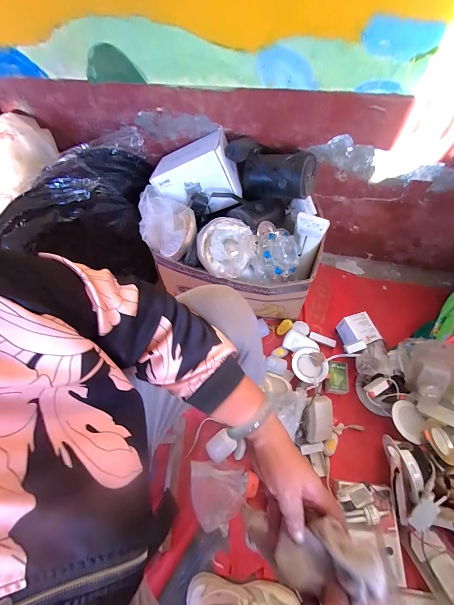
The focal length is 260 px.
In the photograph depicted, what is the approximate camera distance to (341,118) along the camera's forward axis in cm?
56.3

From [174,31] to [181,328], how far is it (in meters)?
0.593

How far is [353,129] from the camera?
58.0cm

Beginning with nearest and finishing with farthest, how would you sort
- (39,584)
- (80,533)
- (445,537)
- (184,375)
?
(39,584) → (80,533) → (184,375) → (445,537)

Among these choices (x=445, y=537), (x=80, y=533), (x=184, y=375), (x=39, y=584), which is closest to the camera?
(x=39, y=584)

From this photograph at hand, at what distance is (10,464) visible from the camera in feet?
0.519

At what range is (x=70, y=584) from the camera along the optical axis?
6.67 inches

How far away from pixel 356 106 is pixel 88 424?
72.5 cm

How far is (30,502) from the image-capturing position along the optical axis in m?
0.156

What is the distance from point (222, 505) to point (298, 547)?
38.1 centimetres

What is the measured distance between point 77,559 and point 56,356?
140 millimetres

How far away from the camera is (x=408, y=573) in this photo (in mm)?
572

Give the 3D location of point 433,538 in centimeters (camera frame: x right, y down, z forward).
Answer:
(46.2, 52.9, 57.4)

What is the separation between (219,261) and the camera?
59.8cm

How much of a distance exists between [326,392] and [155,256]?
24.38 inches

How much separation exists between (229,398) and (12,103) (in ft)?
3.628

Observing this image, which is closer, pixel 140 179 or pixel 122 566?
pixel 122 566

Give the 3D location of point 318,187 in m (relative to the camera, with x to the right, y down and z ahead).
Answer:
(0.259, -0.324, 0.723)

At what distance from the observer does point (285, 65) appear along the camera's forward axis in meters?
0.497

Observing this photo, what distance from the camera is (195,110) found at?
2.118 ft

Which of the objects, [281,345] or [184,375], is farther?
[281,345]

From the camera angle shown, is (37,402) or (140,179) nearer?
(37,402)

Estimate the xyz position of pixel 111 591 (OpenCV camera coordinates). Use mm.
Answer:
(-84, 210, 186)
